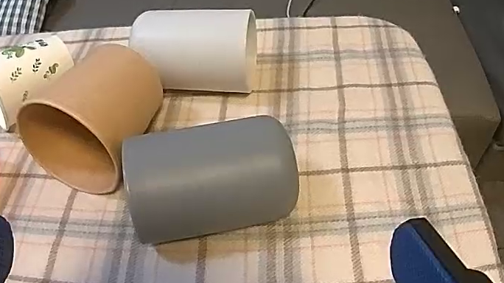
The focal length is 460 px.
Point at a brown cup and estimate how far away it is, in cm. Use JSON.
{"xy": [85, 117], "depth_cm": 28.4}
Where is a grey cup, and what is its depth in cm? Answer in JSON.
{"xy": [211, 176], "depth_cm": 25.8}
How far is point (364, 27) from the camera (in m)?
0.451
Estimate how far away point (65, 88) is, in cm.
30.2
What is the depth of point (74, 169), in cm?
34.4
